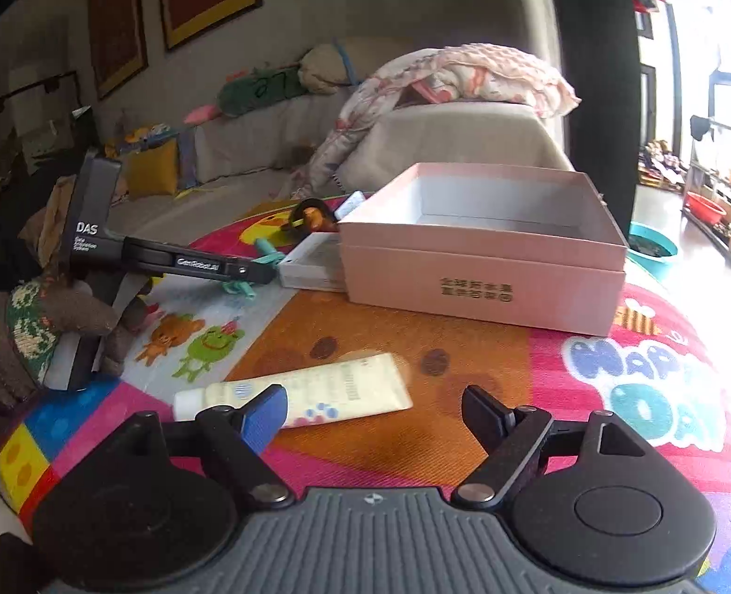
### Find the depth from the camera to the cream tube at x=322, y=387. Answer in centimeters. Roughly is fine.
That's 18 cm.

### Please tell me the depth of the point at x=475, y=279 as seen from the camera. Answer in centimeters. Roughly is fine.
It's roughly 22 cm from the lens.

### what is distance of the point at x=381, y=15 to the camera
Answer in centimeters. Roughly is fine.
Maybe 98 cm.

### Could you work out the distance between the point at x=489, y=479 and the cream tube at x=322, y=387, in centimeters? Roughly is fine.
13 cm or so.

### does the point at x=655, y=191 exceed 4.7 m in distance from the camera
No

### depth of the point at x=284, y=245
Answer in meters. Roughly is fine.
The camera is 0.40 m from the point at x=284, y=245.

